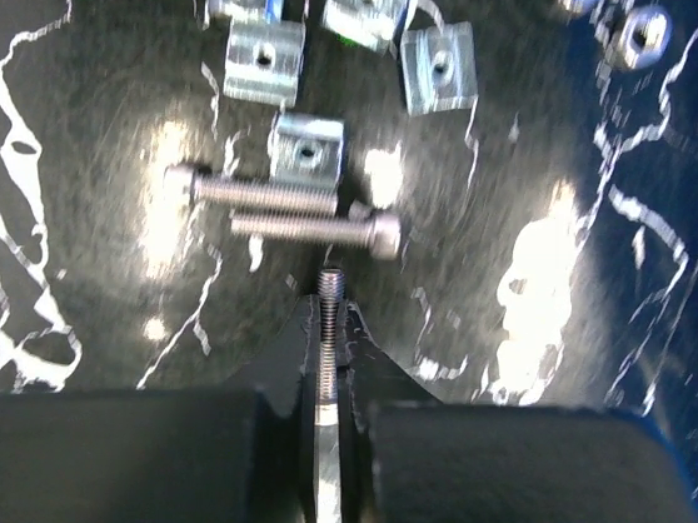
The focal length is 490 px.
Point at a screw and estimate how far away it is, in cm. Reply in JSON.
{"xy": [378, 233], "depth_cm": 14.6}
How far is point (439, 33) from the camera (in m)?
0.128
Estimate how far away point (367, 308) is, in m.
0.154
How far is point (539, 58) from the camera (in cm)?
13.8
